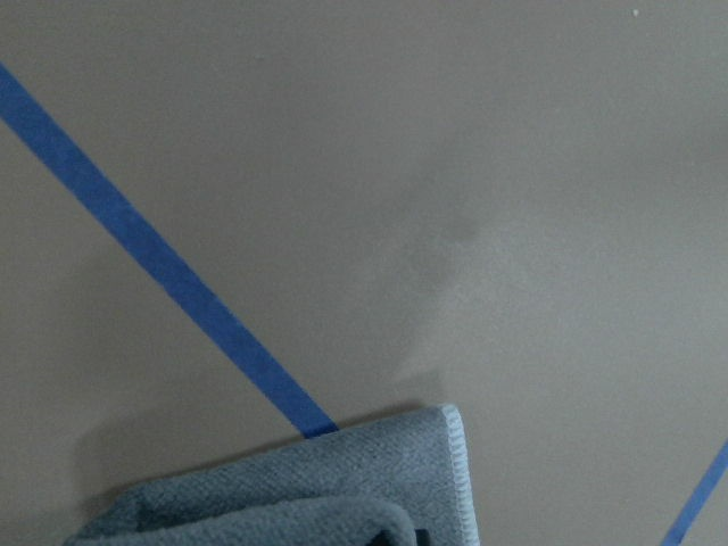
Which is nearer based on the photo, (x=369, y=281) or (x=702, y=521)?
(x=369, y=281)

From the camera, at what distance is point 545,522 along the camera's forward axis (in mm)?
216

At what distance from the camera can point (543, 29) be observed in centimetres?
21.7

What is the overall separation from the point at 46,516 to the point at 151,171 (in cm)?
10.6

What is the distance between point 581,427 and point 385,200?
0.422 feet

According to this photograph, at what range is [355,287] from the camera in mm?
187

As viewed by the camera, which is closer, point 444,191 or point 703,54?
point 444,191

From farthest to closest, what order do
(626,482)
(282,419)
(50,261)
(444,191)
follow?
(626,482), (444,191), (282,419), (50,261)

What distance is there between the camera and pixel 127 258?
0.160 meters

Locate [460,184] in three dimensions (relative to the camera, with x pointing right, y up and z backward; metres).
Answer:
(0.037, 0.035, -0.203)

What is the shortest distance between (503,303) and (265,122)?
11.3 cm

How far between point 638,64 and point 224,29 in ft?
0.594

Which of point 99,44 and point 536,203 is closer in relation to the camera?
point 99,44

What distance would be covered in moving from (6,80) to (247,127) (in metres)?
0.068

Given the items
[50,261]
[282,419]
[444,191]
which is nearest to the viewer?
[50,261]

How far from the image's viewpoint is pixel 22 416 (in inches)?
5.90

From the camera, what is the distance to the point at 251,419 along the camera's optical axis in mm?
174

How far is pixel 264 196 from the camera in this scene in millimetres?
175

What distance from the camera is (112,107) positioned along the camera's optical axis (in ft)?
0.521

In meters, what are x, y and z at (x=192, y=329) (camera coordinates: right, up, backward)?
(-0.054, -0.017, -0.167)

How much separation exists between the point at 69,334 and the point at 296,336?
0.223 feet

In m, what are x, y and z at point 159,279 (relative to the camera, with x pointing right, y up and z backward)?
(-0.063, -0.001, -0.163)

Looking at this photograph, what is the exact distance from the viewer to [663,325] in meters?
0.241
